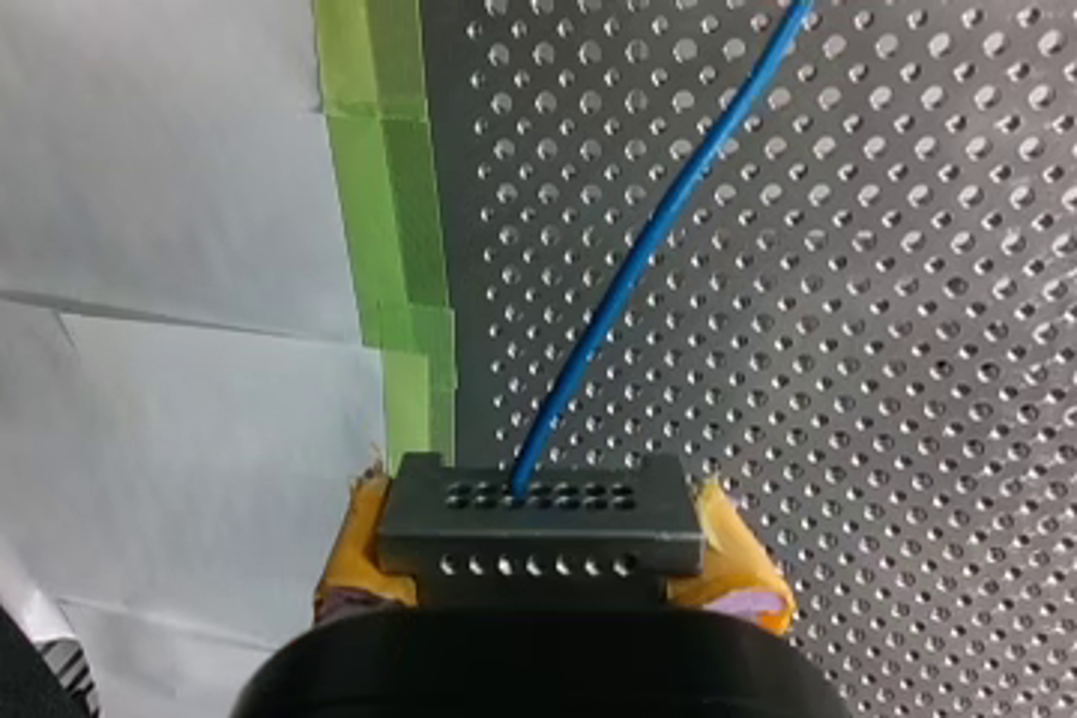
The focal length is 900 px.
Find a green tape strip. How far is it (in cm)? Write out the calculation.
Location: (402, 336)
Endpoints: (347, 234), (439, 224)
Apparent size = √((439 - 347)² + (234 - 224)²) = 93 px
Actual size ≈ 4.8 cm
Distance from the camera = focal length × actual size / apparent size = 900 × 4.8 / 93 = 46.5 cm
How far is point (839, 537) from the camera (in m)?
0.466
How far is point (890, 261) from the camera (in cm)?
40.2
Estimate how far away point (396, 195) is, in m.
0.434
